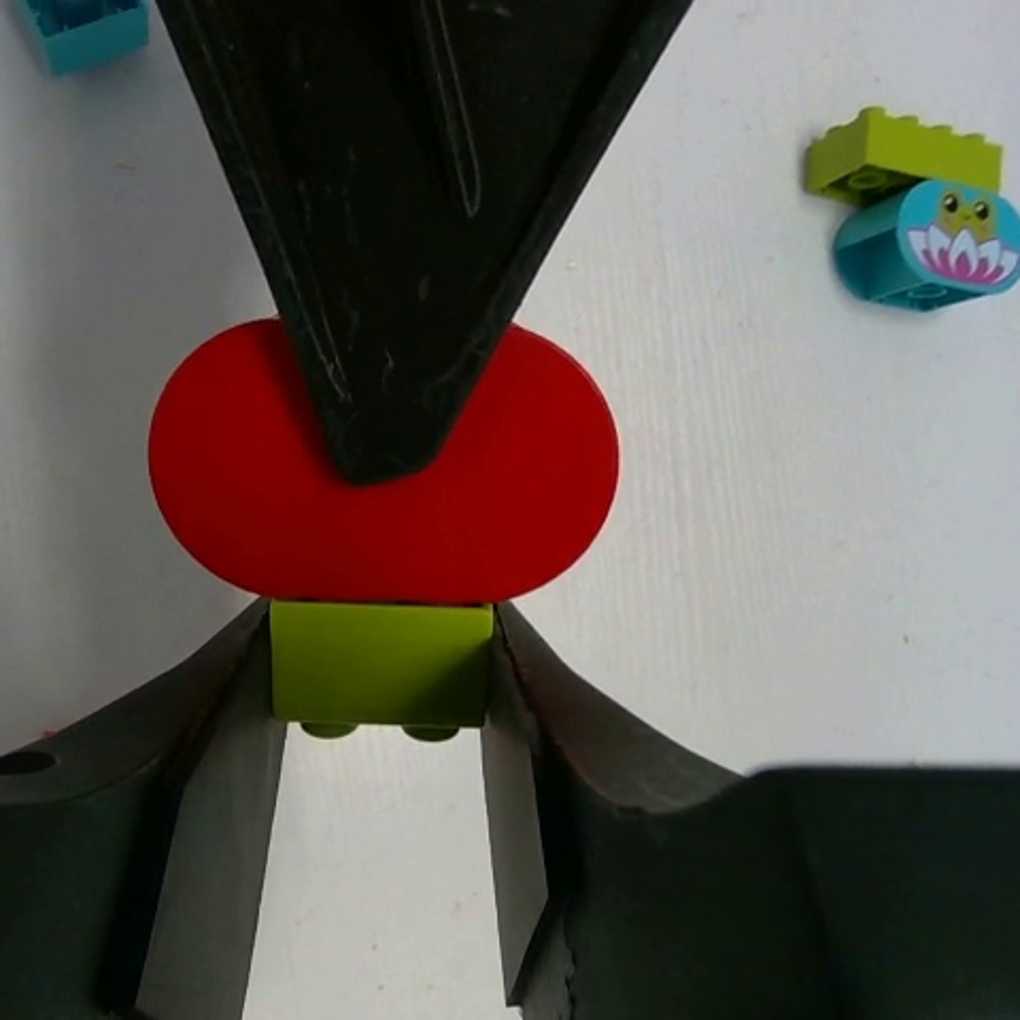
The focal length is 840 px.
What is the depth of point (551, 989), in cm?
7.9
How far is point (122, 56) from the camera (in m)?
0.256
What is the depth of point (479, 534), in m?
0.114
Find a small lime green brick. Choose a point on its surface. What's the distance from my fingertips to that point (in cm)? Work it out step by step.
Where the fingertips would meet: at (386, 615), depth ≈ 14.9 cm
Small lime green brick: at (872, 158), depth ≈ 30.0 cm
Forward = object depth - fingertip depth = 30.0 - 14.9 = 15.1 cm
Right of the fingertips ≈ 17.1 cm
Down from the fingertips ≈ -14.9 cm
Distance = √(forward² + right² + down²) = √(15.1² + 17.1² + (-14.9)²) = 27.2 cm
